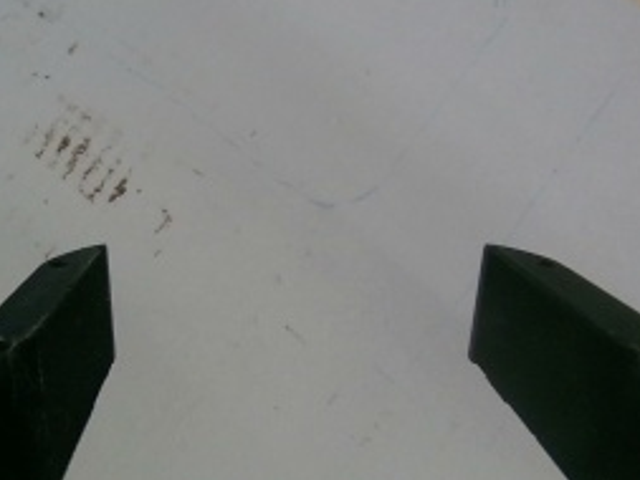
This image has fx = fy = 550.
Estimate the distance between the camera and pixel <24, 18>.
[A] 114.3 cm
[B] 74.8 cm
[C] 32.0 cm
[D] 48.9 cm
Answer:
[C]
What's the depth to pixel <459, 301>?
[A] 54.0 cm
[B] 17.8 cm
[C] 94.0 cm
[D] 31.0 cm
Answer:
[D]
Does pixel <266, 370> sit beyond the 12 cm mark from the camera?
[A] No
[B] Yes
Answer:
[B]
Depth to pixel <183, 291>, please.
[A] 18.3 cm
[B] 30.2 cm
[C] 11.1 cm
[D] 6.7 cm
Answer:
[B]
quick check: pixel <360, 413> or pixel <590, 332> closer to cam?
[A] pixel <590, 332>
[B] pixel <360, 413>
Answer:
[A]
Give the depth of pixel <355, 271> relative to the camera.
[A] 18.6 cm
[B] 11.2 cm
[C] 30.9 cm
Answer:
[C]
